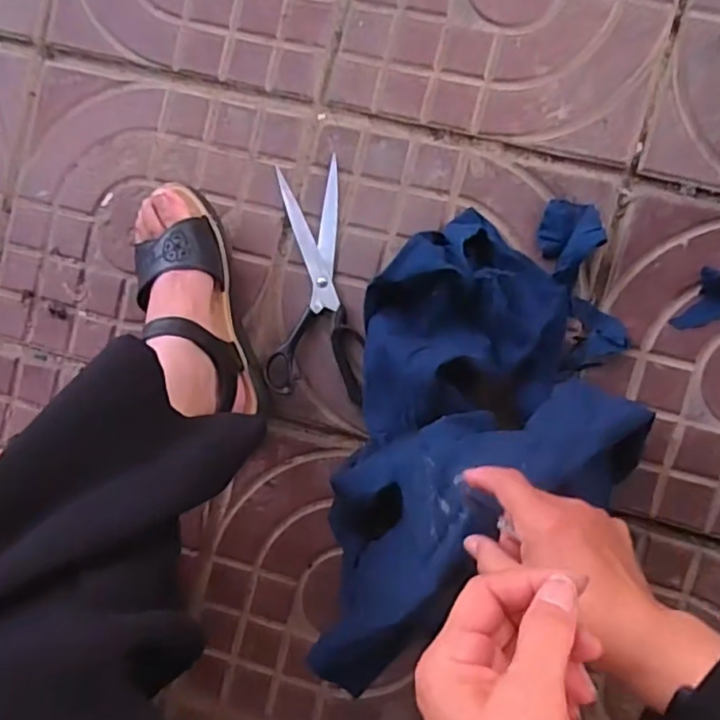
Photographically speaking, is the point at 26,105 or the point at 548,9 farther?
the point at 26,105

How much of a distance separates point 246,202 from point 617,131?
0.360 m

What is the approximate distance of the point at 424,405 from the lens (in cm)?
53.3

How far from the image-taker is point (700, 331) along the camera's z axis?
588 millimetres

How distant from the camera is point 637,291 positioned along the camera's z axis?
1.956 ft

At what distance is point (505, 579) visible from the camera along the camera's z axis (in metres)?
0.295

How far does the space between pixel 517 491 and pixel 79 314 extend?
498mm

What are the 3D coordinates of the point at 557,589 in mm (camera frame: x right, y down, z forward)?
(91, 106, 288)

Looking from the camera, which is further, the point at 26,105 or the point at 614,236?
the point at 26,105

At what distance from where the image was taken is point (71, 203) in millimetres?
664

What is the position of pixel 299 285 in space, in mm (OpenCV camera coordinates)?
(-60, -74, 635)

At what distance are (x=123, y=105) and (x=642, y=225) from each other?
0.523m

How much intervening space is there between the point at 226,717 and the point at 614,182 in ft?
2.163

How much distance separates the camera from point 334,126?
629 millimetres

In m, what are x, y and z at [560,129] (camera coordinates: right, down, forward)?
(0.188, -0.216, 0.606)

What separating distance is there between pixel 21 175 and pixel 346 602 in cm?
54.6

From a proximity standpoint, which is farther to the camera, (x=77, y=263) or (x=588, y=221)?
(x=77, y=263)

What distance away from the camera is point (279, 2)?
0.632 m

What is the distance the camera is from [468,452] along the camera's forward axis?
0.498m

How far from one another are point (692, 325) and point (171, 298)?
0.476 meters

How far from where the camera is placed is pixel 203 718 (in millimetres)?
651
